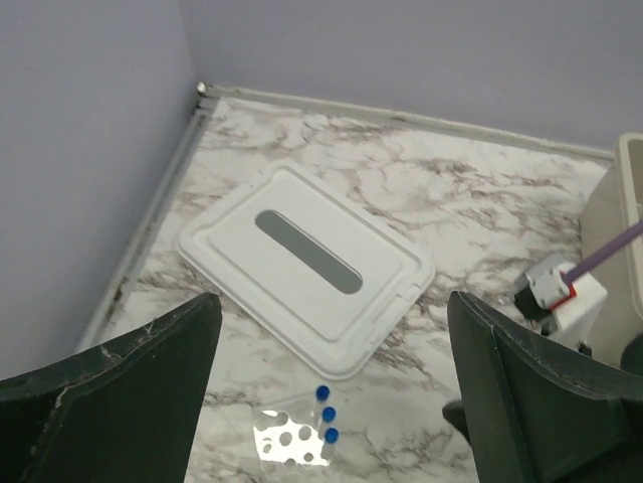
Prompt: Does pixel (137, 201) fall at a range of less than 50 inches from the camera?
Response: Yes

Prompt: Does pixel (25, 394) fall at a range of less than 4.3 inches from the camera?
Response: Yes

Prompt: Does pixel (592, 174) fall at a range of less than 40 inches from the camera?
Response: Yes

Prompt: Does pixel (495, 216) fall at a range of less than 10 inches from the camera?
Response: No

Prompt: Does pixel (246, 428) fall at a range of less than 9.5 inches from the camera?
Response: No

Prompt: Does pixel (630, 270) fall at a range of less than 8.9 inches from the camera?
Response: No

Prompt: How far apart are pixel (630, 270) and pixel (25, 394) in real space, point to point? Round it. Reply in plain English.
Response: Close to 20 inches.

